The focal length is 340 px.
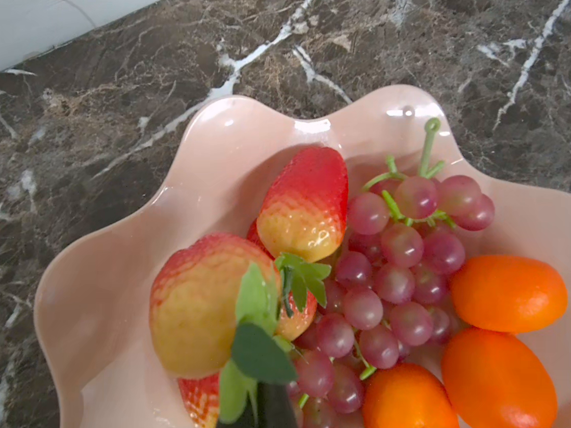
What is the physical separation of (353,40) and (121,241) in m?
0.223

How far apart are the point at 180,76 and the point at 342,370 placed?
0.659 ft

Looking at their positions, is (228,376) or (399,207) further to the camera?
(399,207)

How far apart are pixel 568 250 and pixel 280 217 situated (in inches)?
5.29

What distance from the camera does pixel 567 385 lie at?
0.173 metres

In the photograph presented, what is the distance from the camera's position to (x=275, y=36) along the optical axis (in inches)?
10.08

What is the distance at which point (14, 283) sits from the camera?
181 mm

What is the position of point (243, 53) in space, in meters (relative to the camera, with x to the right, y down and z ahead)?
(-0.032, -0.113, 0.247)

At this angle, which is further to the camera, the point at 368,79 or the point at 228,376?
the point at 368,79

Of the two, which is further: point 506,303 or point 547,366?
point 547,366

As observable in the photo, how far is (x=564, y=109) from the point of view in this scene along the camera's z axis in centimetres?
27.5

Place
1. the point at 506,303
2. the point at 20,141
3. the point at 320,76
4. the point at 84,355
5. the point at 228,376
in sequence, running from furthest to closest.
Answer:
the point at 320,76 > the point at 20,141 > the point at 506,303 > the point at 84,355 > the point at 228,376

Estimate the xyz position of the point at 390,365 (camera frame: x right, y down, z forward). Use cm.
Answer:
(4.7, 6.4, 16.7)

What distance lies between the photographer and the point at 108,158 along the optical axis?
0.685 ft

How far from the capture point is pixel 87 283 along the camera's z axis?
5.18 inches

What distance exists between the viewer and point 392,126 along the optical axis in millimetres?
171

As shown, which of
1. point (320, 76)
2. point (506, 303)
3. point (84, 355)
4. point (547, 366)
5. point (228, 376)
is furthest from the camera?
point (320, 76)

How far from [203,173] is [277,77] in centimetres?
11.9

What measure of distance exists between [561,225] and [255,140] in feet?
0.482

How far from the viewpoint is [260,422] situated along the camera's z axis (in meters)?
0.073

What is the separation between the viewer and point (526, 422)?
6.06 inches

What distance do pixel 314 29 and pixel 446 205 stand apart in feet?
0.567

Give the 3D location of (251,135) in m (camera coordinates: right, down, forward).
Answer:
(-0.017, -0.036, 0.164)
